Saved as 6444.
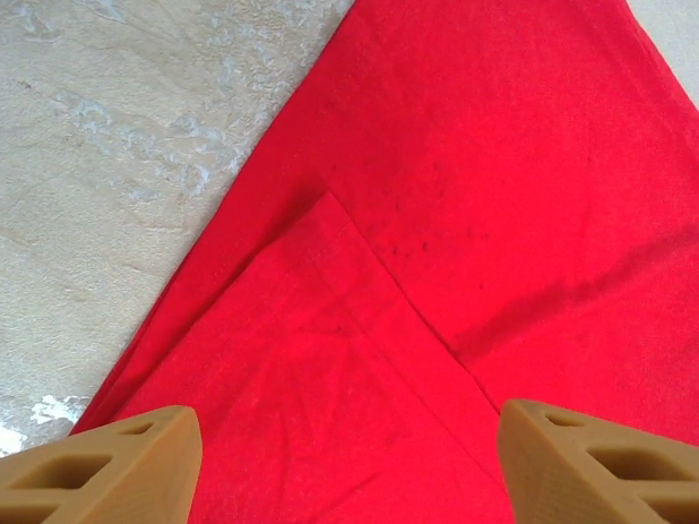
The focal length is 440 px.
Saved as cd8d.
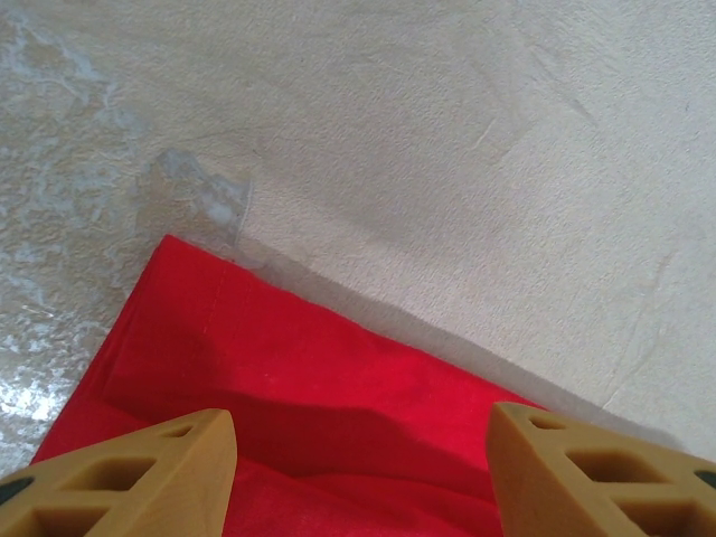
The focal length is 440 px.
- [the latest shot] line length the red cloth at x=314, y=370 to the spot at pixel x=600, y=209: 0.106 m
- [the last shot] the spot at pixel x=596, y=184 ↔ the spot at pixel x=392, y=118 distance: 0.074 m
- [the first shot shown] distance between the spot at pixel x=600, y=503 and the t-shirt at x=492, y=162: 0.182 m
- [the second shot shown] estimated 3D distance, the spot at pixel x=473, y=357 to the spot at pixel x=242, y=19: 0.114 m
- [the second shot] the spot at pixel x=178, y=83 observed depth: 0.096 m
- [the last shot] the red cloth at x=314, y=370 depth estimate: 0.111 m
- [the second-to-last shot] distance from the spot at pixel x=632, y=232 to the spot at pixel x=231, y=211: 0.237 m
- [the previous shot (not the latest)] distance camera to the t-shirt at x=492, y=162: 0.218 m
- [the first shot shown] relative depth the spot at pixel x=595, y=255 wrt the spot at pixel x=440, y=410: 0.042 m
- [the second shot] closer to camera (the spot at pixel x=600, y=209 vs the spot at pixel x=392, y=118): The spot at pixel x=392, y=118
